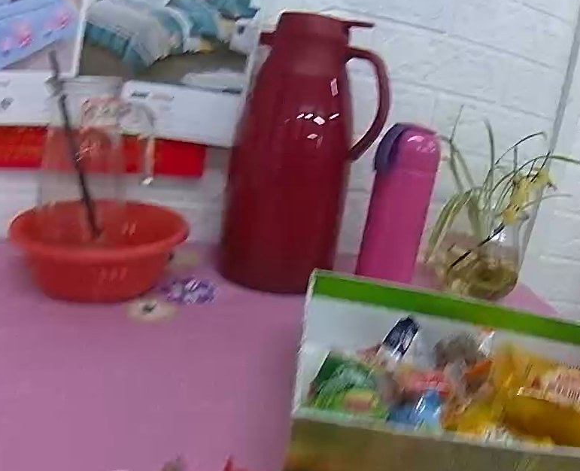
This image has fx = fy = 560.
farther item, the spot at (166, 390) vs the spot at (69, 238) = spot at (69, 238)
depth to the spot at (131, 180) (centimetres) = 64.4
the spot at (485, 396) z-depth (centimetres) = 33.5
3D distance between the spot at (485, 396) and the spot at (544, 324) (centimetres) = 16.5
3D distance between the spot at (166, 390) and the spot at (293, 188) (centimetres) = 25.8
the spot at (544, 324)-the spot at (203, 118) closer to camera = spot at (544, 324)
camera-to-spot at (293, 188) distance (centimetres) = 57.3
